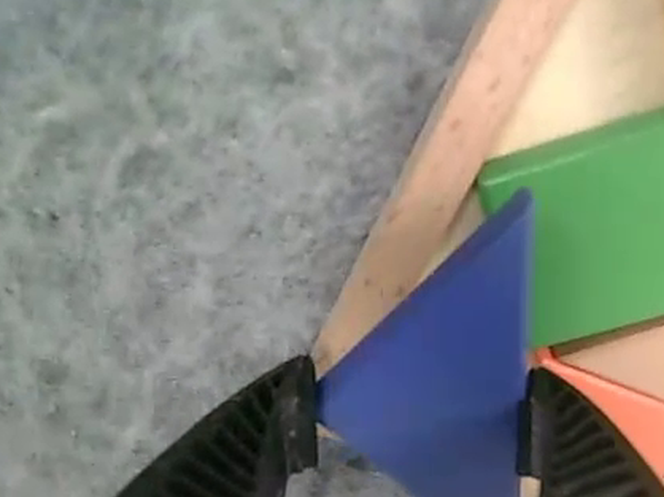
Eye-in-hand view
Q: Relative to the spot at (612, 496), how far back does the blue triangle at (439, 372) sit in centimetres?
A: 2.2
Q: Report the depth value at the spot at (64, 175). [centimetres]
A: 13.1
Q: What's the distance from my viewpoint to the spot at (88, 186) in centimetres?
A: 13.2
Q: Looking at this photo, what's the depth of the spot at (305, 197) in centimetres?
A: 13.4
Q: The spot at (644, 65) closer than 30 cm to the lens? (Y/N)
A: Y
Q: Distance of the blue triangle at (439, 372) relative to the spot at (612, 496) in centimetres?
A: 3.2
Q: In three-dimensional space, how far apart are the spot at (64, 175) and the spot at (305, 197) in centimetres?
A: 4.2
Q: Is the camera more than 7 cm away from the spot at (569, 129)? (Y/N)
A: Y
